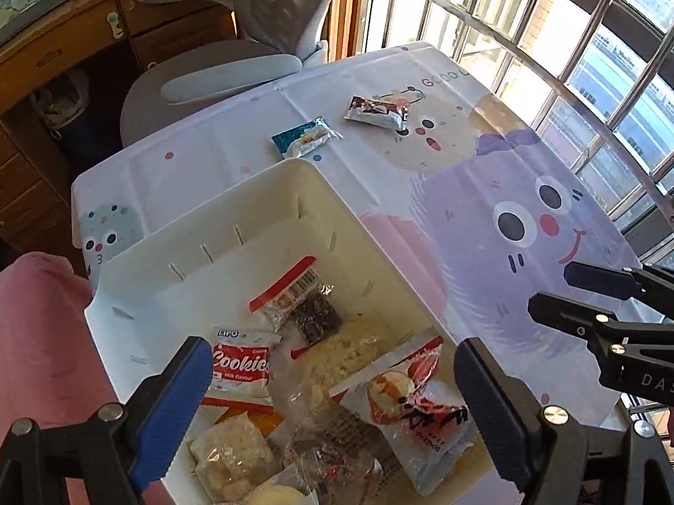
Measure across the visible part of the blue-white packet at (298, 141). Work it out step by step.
Actual size ≈ 7.1 cm
Edges: (278, 150), (331, 128)
Apparent size = √((331 − 278)² + (150 − 128)²) = 57 px
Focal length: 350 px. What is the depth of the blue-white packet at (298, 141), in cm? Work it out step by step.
Distance = focal length × actual size / apparent size = 350 × 7.1 / 57 = 43.6 cm
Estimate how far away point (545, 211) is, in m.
0.410
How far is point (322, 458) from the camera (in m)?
0.240
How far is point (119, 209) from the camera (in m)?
0.383
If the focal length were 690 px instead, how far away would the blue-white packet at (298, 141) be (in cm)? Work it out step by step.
Distance = focal length × actual size / apparent size = 690 × 7.1 / 57 = 85.9 cm
